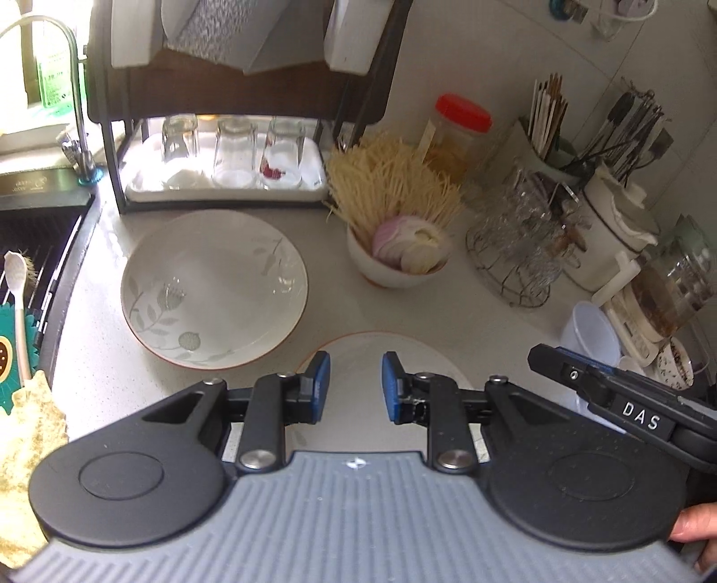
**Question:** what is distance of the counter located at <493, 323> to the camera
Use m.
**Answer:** ~0.416 metres.

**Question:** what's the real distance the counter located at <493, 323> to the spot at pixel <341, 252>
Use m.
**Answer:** ~0.217 metres.

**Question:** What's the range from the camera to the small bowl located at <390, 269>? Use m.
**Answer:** ~0.324 metres.

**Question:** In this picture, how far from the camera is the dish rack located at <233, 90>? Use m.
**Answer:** ~0.345 metres.

